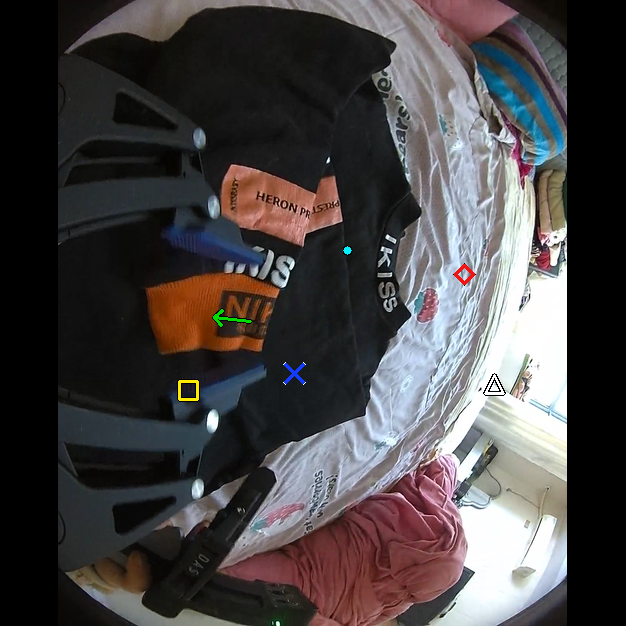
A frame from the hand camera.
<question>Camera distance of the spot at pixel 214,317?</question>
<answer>0.146 m</answer>
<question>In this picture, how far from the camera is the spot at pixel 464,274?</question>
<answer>0.399 m</answer>
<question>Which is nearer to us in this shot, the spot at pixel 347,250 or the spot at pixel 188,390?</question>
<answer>the spot at pixel 188,390</answer>
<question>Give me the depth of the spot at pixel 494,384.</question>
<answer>2.129 m</answer>
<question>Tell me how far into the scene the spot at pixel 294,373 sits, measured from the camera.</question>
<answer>0.226 m</answer>
